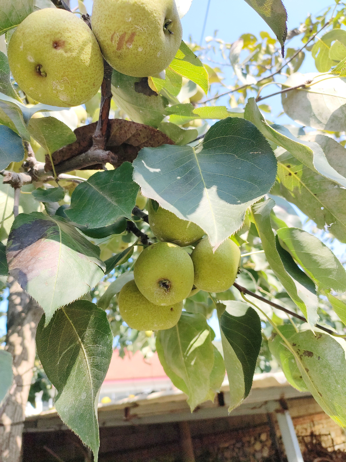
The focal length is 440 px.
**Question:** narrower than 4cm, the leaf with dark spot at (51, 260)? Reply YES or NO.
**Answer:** NO

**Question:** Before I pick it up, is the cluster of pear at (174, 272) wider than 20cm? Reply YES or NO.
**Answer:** NO

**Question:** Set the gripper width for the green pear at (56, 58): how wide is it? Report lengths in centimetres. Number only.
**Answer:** 7.3

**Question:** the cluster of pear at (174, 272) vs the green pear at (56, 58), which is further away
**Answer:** cluster of pear

